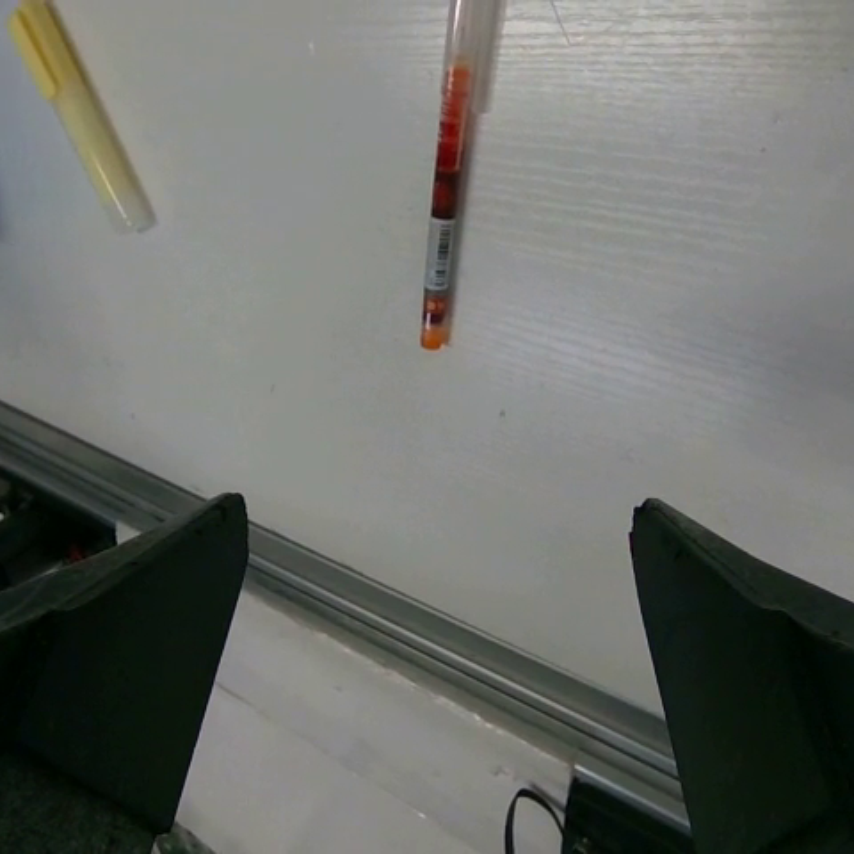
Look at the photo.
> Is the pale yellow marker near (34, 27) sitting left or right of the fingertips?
left
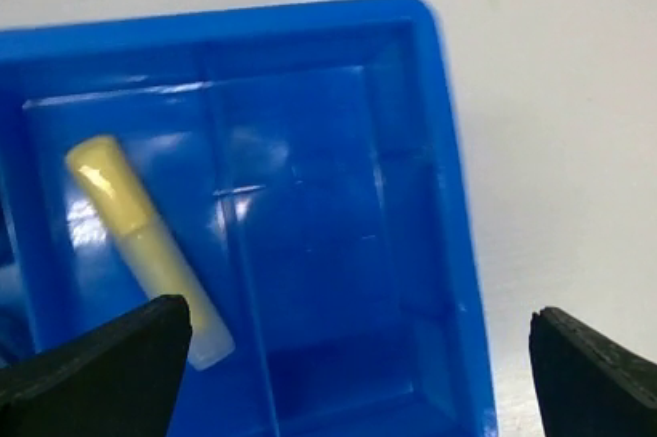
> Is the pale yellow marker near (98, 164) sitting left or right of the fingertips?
left
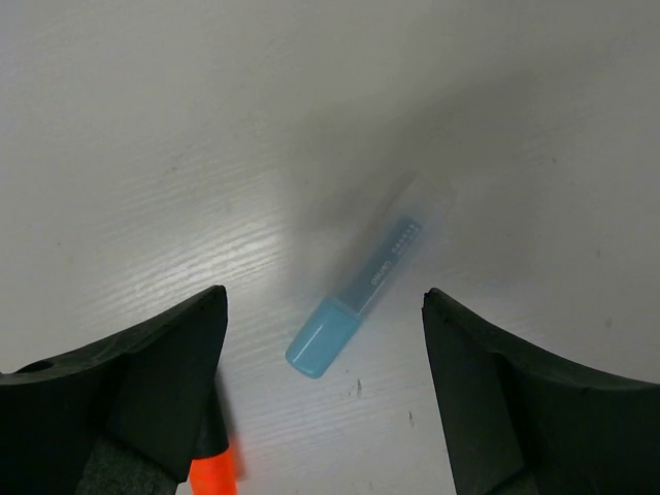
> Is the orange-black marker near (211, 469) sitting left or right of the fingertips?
left
